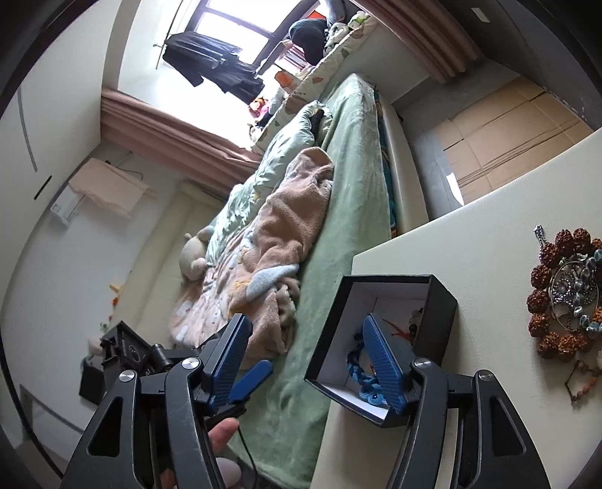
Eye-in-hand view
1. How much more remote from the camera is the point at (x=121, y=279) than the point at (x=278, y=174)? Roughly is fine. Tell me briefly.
Roughly 91 centimetres.
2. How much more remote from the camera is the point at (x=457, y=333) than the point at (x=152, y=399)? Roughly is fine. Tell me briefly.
Roughly 10 centimetres.
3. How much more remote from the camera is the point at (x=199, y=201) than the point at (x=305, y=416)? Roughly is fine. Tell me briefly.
Roughly 206 centimetres.
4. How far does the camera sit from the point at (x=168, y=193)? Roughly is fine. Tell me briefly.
That's 214 centimetres.
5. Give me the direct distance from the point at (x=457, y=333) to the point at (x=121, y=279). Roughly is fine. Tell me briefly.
roughly 244 centimetres
